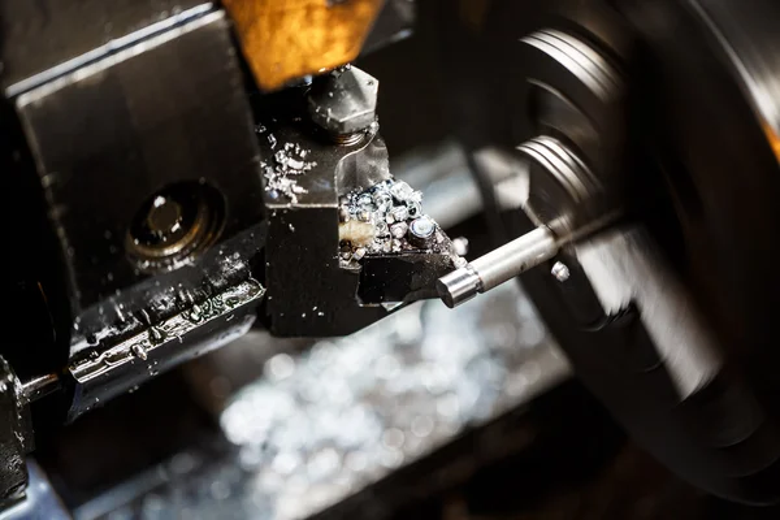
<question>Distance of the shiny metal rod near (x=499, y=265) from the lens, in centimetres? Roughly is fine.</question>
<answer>44cm.</answer>
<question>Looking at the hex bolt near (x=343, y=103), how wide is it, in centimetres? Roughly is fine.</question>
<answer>2cm.</answer>
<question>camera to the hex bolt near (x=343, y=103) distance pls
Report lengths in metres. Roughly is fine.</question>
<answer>0.41m.</answer>
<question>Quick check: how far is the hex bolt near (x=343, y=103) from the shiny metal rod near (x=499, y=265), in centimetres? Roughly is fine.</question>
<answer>7cm.</answer>
